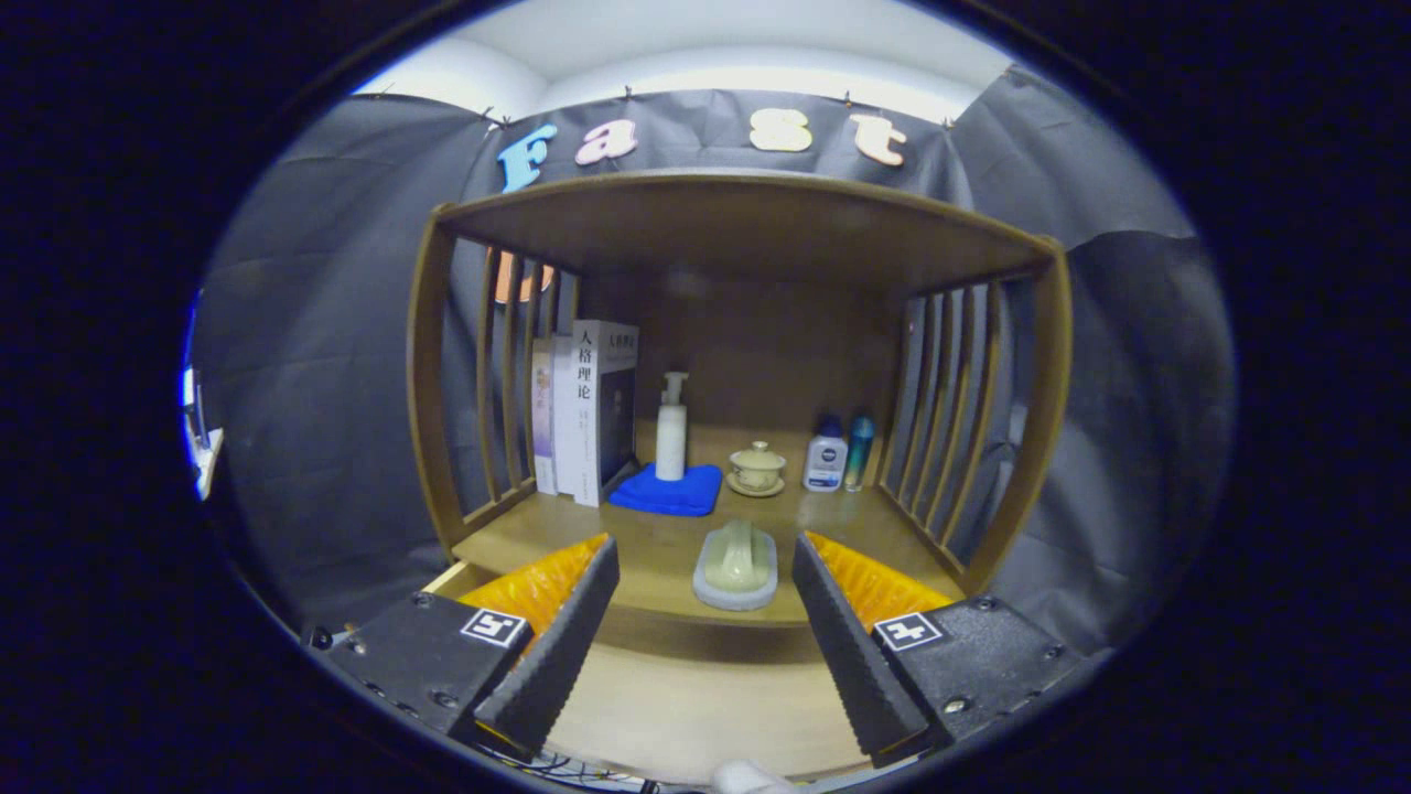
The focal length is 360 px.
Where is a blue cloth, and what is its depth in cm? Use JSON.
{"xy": [684, 497], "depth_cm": 44.3}
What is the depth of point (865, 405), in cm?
54.0
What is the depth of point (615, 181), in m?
0.198
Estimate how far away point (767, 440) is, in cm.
56.4
